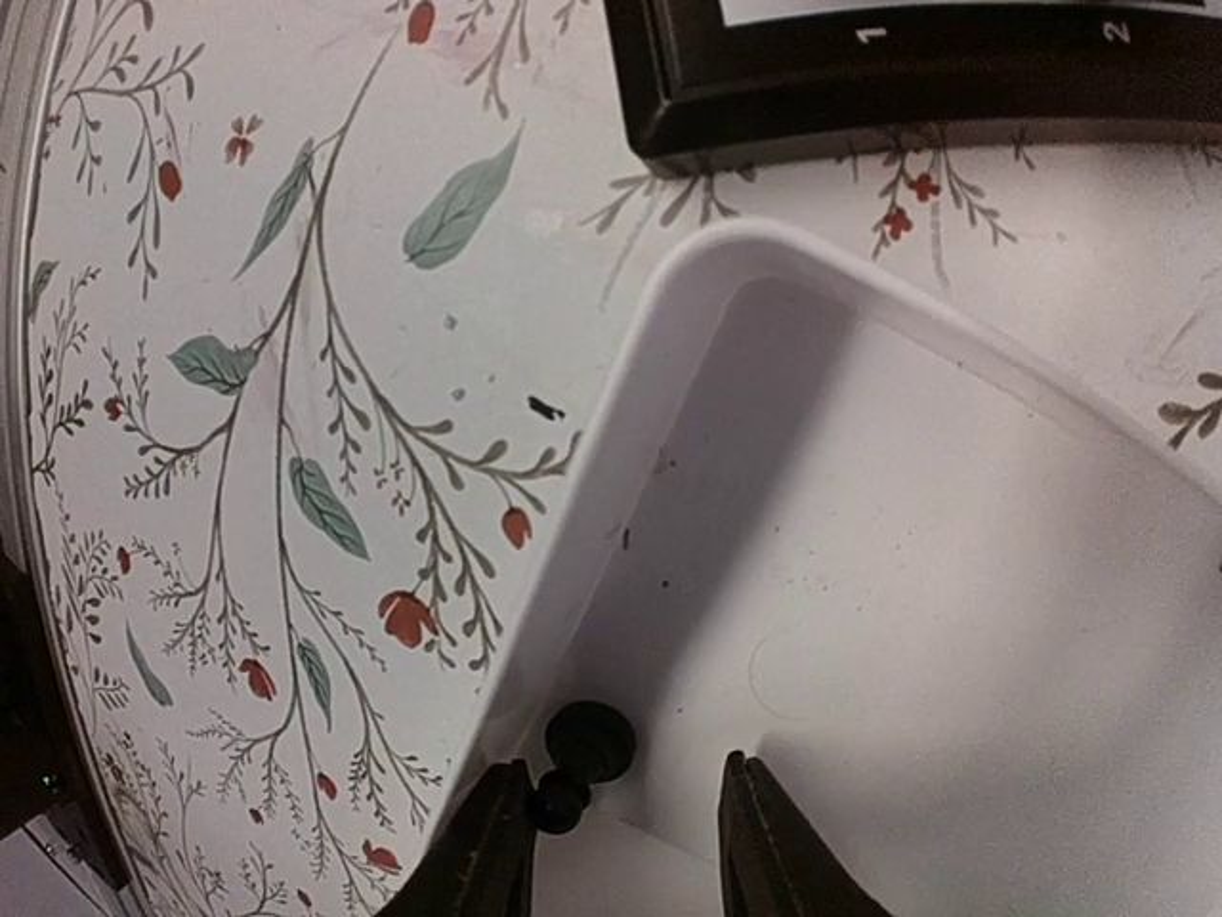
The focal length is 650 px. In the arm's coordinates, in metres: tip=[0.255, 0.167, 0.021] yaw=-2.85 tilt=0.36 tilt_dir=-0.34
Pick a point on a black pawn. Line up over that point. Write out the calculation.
Black pawn: pixel (592, 740)
Going straight down, the gripper lands at: (642, 743)
Offset right in the image ≈ -0.008 m
Offset up in the image ≈ 0.002 m
Image right, in the arm's axes = (cos(yaw), sin(yaw)) = (cos(-2.85), sin(-2.85)) = (-0.958, -0.287)
Image up, in the arm's axes = (-sin(yaw), cos(yaw)) = (0.287, -0.958)
Move = offset right * image right + offset up * image up = -0.008 * (-0.958, -0.287) + 0.002 * (0.287, -0.958) = (0.008, 0.000) m
New position = tip + move = (0.255, 0.167) + (0.008, 0.000) = (0.263, 0.167) m
Distance to move = sqrt(0.008^2 + 0.000^2) = 0.008 m
Lined up already (within 0.02 m)? 0.008 < 0.02, so yes
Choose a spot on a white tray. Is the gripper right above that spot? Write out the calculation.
White tray: pixel (909, 574)
Going straight down, the gripper lands at: (642, 743)
Offset right in the image ≈ 0.040 m
Offset up in the image ≈ 0.035 m
Image right, in the arm's axes = (cos(yaw), sin(yaw)) = (cos(-2.85), sin(-2.85)) = (-0.958, -0.287)
Image up, in the arm's axes = (-sin(yaw), cos(yaw)) = (0.287, -0.958)
Move = offset right * image right + offset up * image up = 0.040 * (-0.958, -0.287) + 0.035 * (0.287, -0.958) = (-0.028, -0.045) m
New position = tip + move = (0.255, 0.167) + (-0.028, -0.045) = (0.227, 0.122) m
Distance to move = sqrt((-0.028)^2 + (-0.045)^2) = 0.053 m
Lined up (within 0.02 m)? 0.053 >= 0.02, so no
